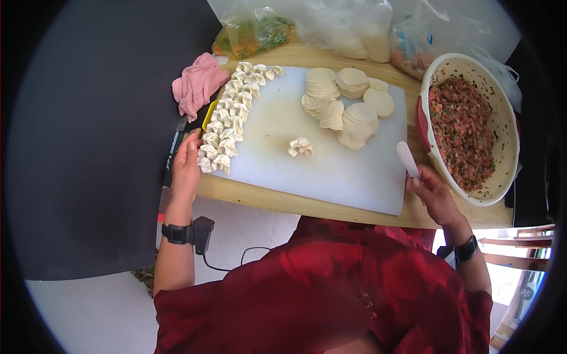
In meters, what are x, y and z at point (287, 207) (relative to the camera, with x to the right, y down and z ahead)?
(0.009, 0.061, 0.357)

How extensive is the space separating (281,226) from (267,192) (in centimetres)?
76.6

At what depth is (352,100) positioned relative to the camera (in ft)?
1.129

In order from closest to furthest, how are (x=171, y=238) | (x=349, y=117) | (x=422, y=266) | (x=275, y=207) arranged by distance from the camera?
(x=422, y=266) < (x=171, y=238) < (x=349, y=117) < (x=275, y=207)

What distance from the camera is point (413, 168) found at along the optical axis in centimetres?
24.8

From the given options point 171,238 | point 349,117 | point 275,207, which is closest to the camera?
point 171,238

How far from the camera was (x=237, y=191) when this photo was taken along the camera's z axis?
37.6 cm

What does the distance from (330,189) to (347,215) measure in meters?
0.061

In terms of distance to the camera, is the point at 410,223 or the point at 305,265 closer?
the point at 305,265

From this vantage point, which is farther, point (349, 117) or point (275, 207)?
point (275, 207)

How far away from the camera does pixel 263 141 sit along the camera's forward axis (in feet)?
1.214

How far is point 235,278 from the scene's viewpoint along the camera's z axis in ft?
0.758

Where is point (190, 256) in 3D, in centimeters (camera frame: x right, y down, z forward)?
(-18.2, 15.6, 30.3)

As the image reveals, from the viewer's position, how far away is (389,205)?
0.300 m

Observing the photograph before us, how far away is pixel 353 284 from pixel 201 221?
0.272 metres

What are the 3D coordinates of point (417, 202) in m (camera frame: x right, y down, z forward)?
(0.281, 0.053, 0.301)

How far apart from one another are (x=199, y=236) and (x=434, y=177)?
1.428 ft

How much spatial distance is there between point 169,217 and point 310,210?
0.884 ft

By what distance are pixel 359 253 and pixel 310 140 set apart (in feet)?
0.749

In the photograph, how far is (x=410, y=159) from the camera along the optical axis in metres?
0.243

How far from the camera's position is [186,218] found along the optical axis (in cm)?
30.0

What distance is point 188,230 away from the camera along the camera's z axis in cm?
30.1
